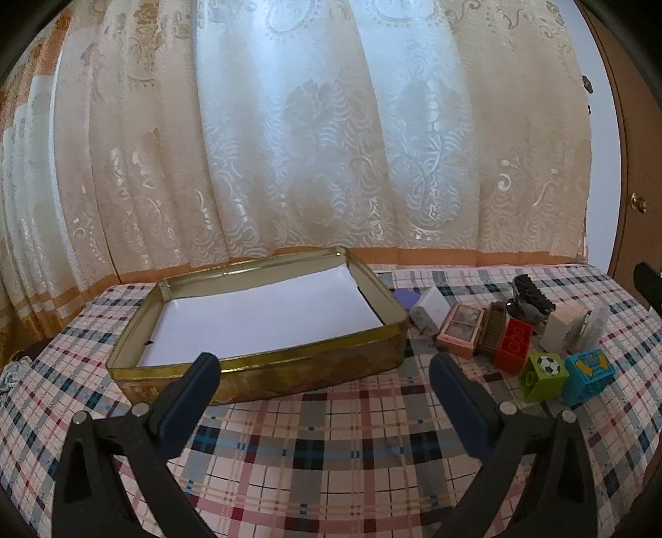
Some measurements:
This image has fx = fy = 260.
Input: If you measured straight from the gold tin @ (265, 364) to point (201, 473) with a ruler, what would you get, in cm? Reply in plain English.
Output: About 10.3 cm, straight-line.
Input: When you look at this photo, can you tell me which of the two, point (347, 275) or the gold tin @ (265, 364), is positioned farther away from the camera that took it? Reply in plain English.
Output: Looks like point (347, 275).
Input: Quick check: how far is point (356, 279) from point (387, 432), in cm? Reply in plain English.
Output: Just about 22.2 cm.
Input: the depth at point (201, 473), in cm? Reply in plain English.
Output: Roughly 12.9 cm.
